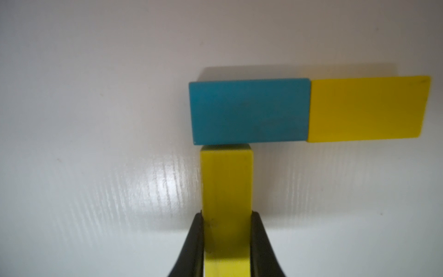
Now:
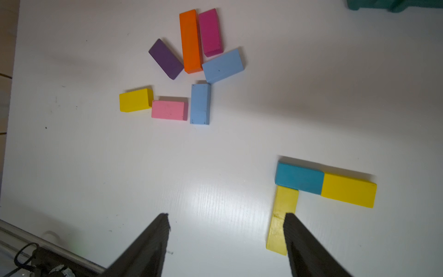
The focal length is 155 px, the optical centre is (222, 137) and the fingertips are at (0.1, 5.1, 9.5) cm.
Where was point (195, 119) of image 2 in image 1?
out of view
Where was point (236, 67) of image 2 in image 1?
out of view
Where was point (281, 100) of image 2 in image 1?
out of view
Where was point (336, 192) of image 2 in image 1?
[343, 123]
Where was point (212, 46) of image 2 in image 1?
out of view
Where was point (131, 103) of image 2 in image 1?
out of view
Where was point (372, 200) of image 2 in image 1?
[420, 117]
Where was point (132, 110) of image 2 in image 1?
out of view
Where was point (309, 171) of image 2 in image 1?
[271, 86]
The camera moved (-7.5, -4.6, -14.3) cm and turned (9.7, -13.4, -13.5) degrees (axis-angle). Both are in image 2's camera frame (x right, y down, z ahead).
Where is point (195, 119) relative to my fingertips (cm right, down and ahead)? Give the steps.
In image 1: out of view, so can't triangulate
Estimated depth ≈ 24.7 cm
Right of the camera ≈ -4.3 cm
Down from the camera ≈ -2.6 cm
Offset = (right, down, depth) - fingertips = (-4.3, -2.6, 24.7) - (0.1, 5.1, 9.5) = (-4.4, -7.7, 15.2) cm
Would closing now pinch that exact spot? no
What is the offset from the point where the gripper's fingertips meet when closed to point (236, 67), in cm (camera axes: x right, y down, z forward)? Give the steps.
In image 1: out of view, so can't triangulate
Estimated depth ≈ 23.7 cm
Right of the camera ≈ 2.1 cm
Down from the camera ≈ -9.9 cm
Offset = (right, down, depth) - fingertips = (2.1, -9.9, 23.7) - (0.1, 5.1, 9.5) = (2.0, -15.0, 14.2) cm
Would closing now pinch that exact spot? no
